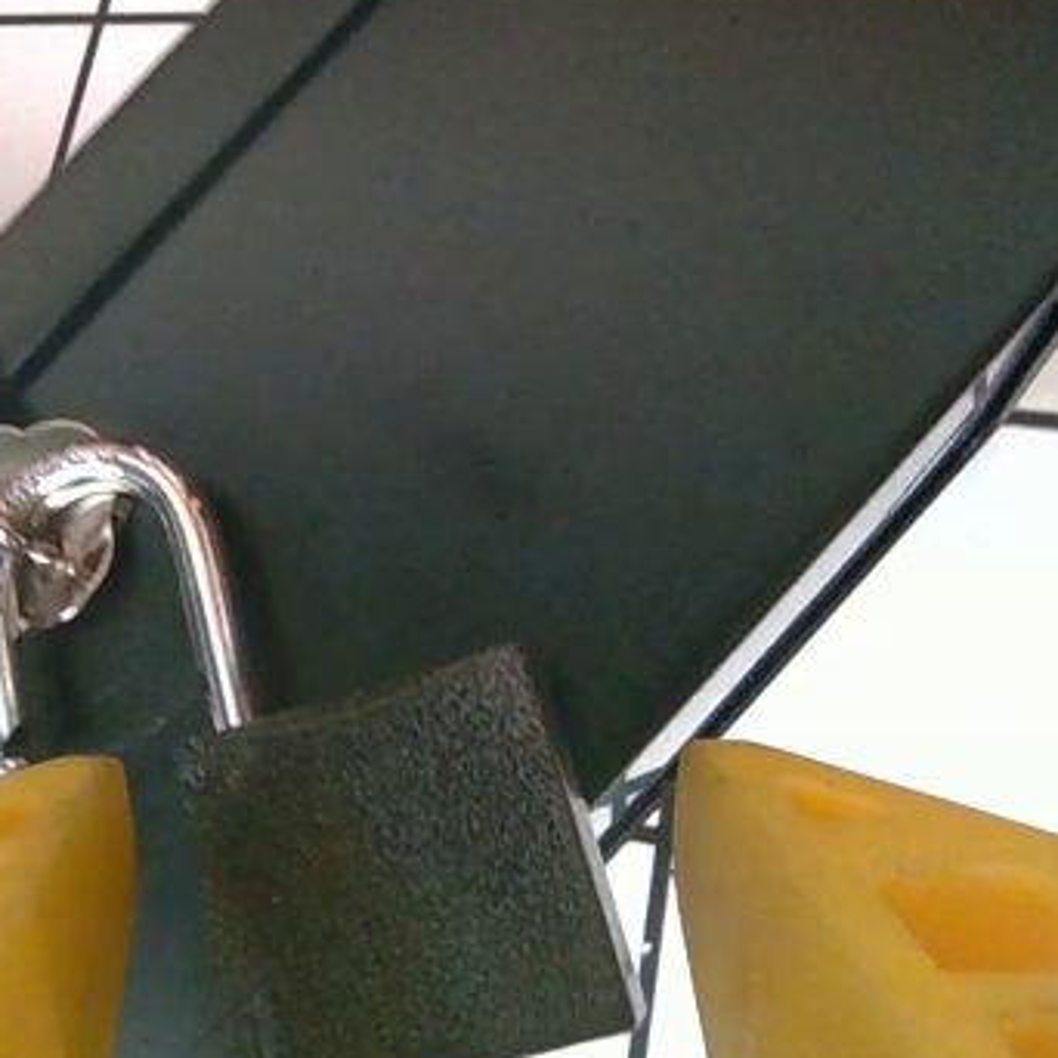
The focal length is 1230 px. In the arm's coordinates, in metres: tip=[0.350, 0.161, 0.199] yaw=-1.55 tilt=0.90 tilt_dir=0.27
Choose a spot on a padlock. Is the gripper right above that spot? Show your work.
Padlock: pixel (409, 904)
Going straight down, the gripper lands at: (397, 813)
Offset right in the image ≈ 0.001 m
Offset up in the image ≈ -0.007 m
Image right, in the arm's axes = (cos(yaw), sin(yaw)) = (cos(-1.55), sin(-1.55)) = (0.021, -1.000)
Image up, in the arm's axes = (-sin(yaw), cos(yaw)) = (1.000, 0.021)
Move = offset right * image right + offset up * image up = 0.001 * (0.021, -1.000) + (-0.007) * (1.000, 0.021) = (-0.007, -0.001) m
Goal = tip + move = (0.350, 0.161) + (-0.007, -0.001) = (0.343, 0.160) m
Length of the move = sqrt((-0.007)^2 + (-0.001)^2) = 0.007 m
Lined up (within 0.02 m)? 0.007 < 0.02, so yes
